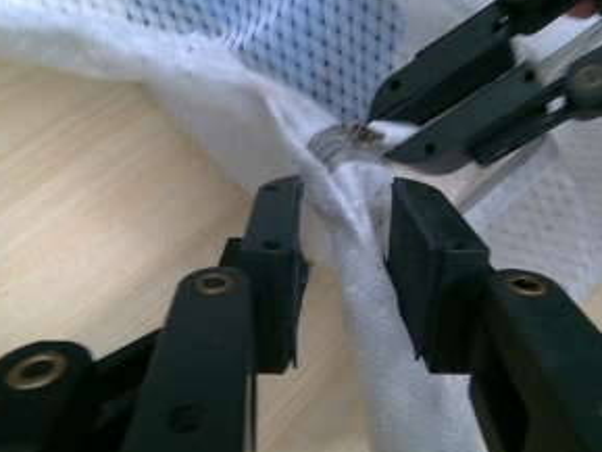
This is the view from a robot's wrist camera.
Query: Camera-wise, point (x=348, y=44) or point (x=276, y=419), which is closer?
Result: point (x=276, y=419)
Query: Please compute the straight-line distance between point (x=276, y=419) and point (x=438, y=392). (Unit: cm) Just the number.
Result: 8.2
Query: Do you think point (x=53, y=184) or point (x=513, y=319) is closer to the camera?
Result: point (x=513, y=319)
